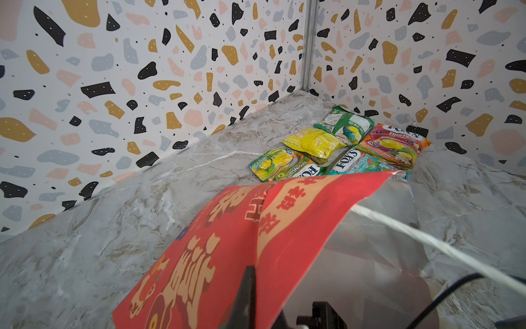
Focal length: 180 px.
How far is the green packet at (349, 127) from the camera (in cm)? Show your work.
Actual span ≈ 12.7 cm
Edges: (327, 115), (364, 135)
Apparent span = √((364 − 327)² + (135 − 115)²) = 42 px
Distance from the camera = focal length × actual span ÷ apparent span = 180 × 12.7 ÷ 42 = 54.4 cm
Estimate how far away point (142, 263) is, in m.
0.34
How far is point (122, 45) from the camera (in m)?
0.39
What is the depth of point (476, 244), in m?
0.33
